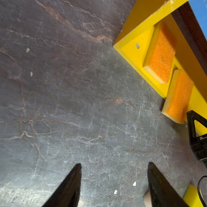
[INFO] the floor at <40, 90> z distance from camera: 0.17 meters
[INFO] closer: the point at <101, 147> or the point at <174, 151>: the point at <101, 147>
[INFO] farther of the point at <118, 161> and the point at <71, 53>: the point at <118, 161>
